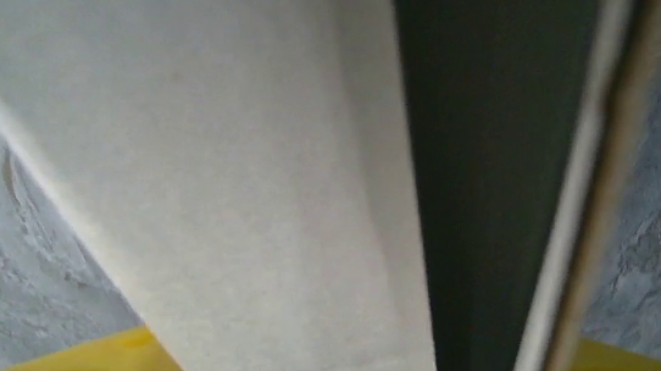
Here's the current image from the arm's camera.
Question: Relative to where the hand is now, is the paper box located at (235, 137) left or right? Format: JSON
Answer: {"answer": "left"}

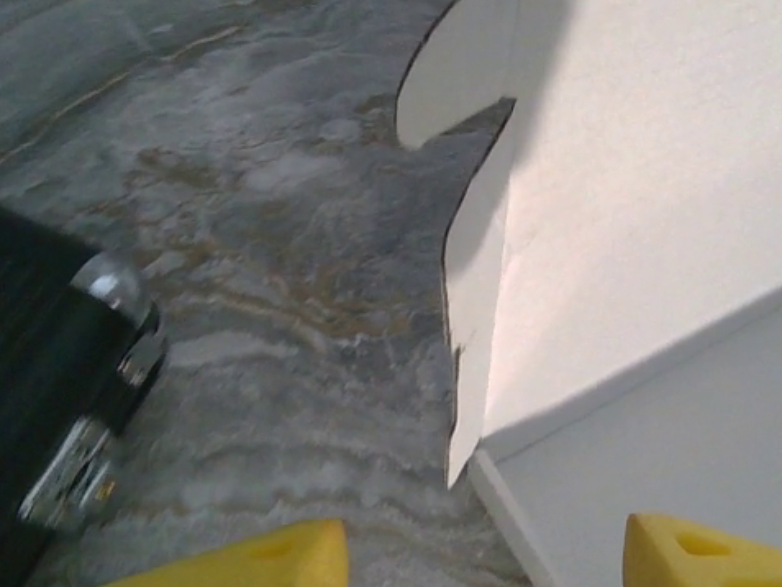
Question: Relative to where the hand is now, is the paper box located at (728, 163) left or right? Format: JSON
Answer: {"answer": "right"}

